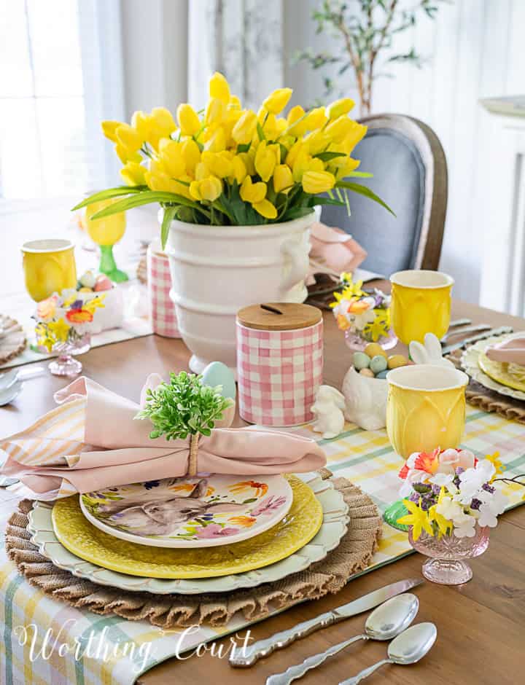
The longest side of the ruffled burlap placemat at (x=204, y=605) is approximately 0.3 m.
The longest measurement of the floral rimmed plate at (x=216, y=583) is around 0.3 m.
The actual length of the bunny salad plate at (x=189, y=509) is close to 0.2 m.
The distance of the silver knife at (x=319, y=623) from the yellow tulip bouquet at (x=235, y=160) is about 0.7 m.
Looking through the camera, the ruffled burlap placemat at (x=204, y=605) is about 1.2 m away.
